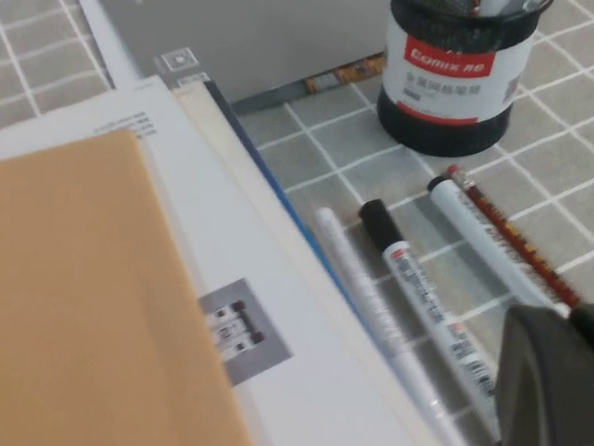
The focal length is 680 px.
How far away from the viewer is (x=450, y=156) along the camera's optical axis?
0.41 metres

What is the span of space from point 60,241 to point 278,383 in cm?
11.7

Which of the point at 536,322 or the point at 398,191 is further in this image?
the point at 398,191

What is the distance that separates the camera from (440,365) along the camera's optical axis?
1.079 feet

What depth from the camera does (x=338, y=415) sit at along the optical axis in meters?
0.27

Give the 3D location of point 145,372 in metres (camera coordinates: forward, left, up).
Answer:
(0.268, 0.059, -0.058)

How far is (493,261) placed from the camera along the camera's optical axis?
1.171 feet

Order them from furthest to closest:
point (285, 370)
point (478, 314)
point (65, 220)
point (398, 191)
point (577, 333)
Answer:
1. point (398, 191)
2. point (478, 314)
3. point (65, 220)
4. point (285, 370)
5. point (577, 333)

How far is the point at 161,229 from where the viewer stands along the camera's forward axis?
31.2cm

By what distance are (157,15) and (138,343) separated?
12.23 inches

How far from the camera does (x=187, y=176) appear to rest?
34.1cm

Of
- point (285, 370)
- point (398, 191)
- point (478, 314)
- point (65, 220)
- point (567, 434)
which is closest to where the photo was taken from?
point (567, 434)

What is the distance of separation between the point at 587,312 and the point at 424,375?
0.22 metres

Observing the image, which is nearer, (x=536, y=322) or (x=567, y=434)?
(x=567, y=434)

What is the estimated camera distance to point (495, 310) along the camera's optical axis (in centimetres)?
34.9

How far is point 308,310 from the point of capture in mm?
294

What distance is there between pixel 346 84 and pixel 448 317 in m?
0.19

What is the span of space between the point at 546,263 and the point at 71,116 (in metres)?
0.26

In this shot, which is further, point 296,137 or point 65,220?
point 296,137

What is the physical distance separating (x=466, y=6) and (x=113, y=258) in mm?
219

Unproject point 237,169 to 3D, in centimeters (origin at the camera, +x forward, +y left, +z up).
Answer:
(34.7, 3.0, 2.7)

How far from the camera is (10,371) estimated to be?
0.875 ft

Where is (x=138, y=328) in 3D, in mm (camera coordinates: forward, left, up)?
(280, 64, -43)
